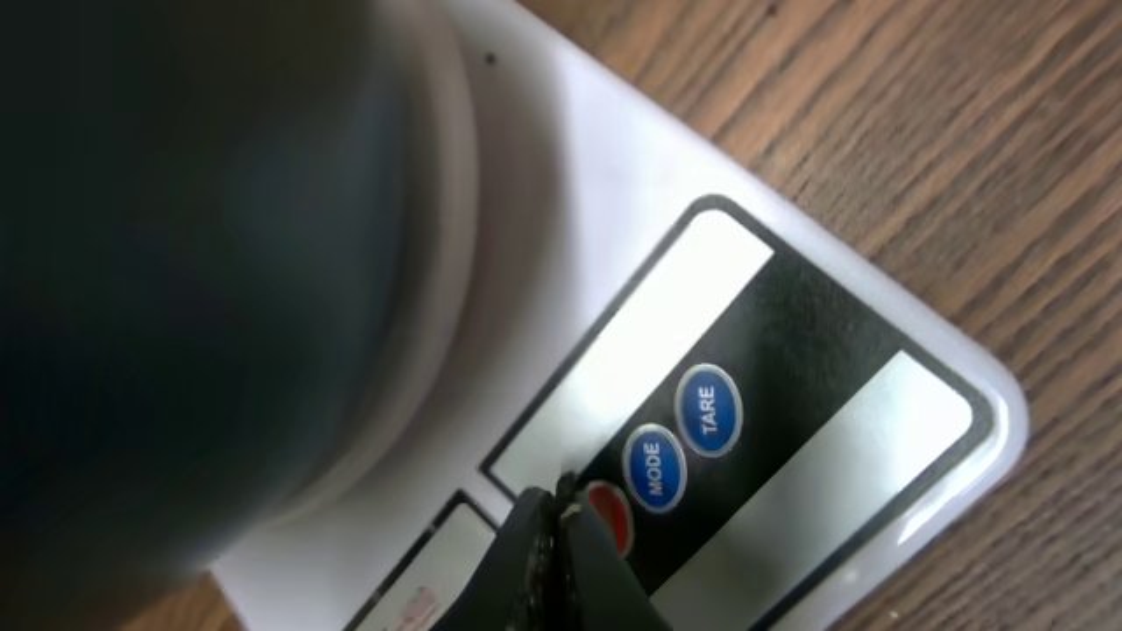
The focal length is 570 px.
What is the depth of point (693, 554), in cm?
9.9
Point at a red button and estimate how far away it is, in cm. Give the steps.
Pixel: (609, 496)
Opposite edges: (597, 481), (632, 544)
Size in the image = √((632 - 597)² + (544 - 481)²) = 72 px
Physical size ≈ 1.3 cm
Depth = focal length × physical size / size in the image = 570 × 1.3 / 72 = 10.3 cm
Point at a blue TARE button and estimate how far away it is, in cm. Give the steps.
Pixel: (707, 400)
Opposite edges: (709, 365), (709, 456)
Size in the image = 456 - 365 = 91 px
Physical size ≈ 1.6 cm
Depth = focal length × physical size / size in the image = 570 × 1.6 / 91 = 10.0 cm
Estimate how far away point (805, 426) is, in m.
0.092
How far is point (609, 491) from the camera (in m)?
0.103
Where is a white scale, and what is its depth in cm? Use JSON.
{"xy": [640, 244], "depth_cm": 9.9}
